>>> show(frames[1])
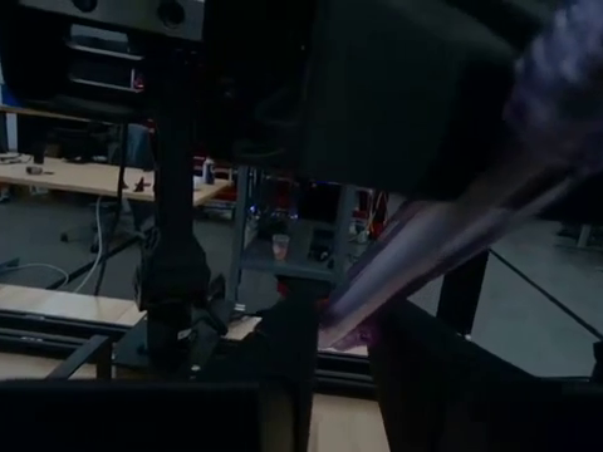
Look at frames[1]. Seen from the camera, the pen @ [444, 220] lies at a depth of 6 centimetres.
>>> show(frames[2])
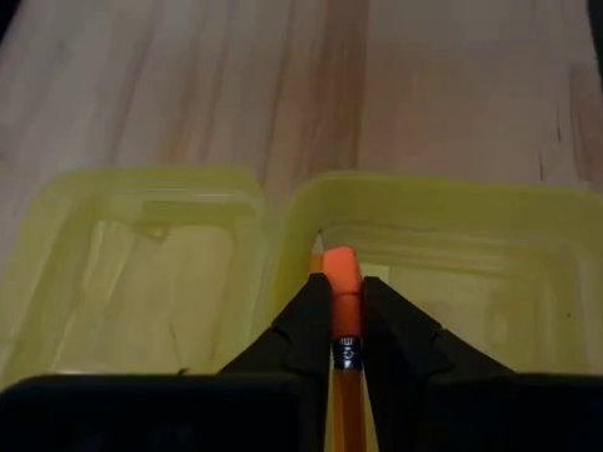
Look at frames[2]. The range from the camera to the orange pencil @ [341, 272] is 10 centimetres.
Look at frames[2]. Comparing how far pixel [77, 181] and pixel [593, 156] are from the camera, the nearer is pixel [593, 156].
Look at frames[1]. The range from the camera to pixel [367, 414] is 48 centimetres.
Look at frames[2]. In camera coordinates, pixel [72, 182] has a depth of 24 centimetres.
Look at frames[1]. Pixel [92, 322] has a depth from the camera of 59 centimetres.
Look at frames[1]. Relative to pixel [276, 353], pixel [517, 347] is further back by 234 centimetres.
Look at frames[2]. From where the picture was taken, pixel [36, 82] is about 28 centimetres away.
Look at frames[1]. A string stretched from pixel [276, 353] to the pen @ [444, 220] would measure 3 centimetres.
